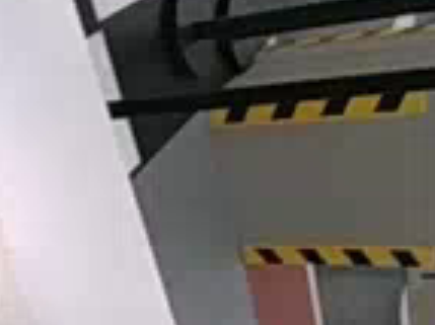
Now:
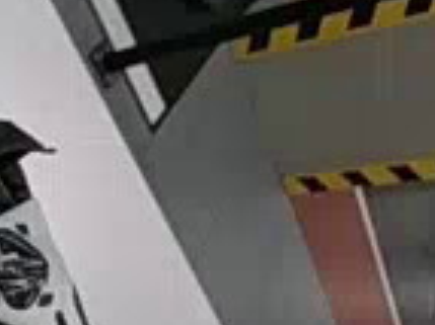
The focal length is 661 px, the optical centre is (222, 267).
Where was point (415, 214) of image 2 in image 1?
[359, 298]
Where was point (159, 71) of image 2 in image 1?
[139, 127]
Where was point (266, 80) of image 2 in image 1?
[238, 153]
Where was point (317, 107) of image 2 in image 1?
[283, 184]
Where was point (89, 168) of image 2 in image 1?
[100, 209]
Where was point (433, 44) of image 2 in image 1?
[398, 141]
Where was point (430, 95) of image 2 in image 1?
[390, 188]
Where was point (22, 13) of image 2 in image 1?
[66, 62]
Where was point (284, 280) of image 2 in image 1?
out of view
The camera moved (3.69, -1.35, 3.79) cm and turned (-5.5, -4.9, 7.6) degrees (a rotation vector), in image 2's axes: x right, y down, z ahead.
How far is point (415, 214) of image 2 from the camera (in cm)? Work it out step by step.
In image 1: (359, 298)
Lens distortion: small
Without the rotation = (359, 298) rotated by (5.5, 4.9, -7.6) degrees = (418, 212)
Shift in x = 418 − 415 = 3 px, too small to triangulate
Estimated depth ≈ 479.3 cm
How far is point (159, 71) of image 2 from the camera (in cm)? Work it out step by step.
In image 1: (139, 127)
Lens distortion: small
Without the rotation = (139, 127) rotated by (5.5, 4.9, -7.6) degrees = (172, 70)
Shift in x = 172 − 159 = 13 px
Pixels from centre = 172 − 222 = -50 px
Depth = (focal length × move right − pixels from centre × move ahead) / shift = (661 × 3.69 − (-50) × 3.79) / 13 = (2439.09 − (-189.5)) / 13 = 2628.59 / 13 = 202.2 cm
